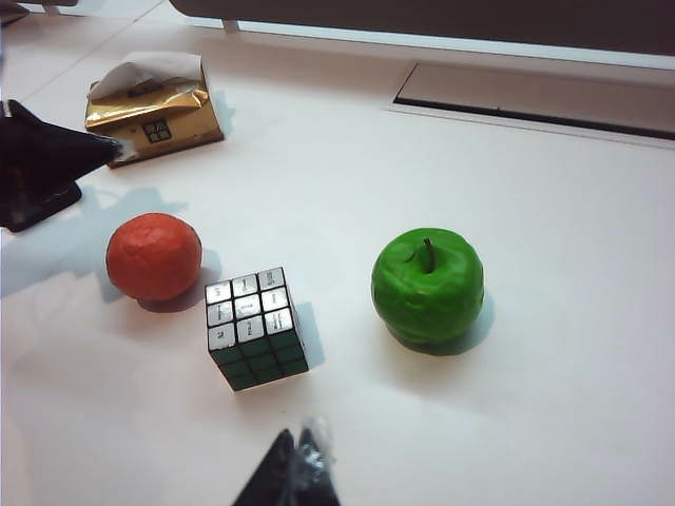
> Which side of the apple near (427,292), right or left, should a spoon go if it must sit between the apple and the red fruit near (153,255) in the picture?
left
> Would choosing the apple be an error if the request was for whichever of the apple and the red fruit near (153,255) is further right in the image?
no
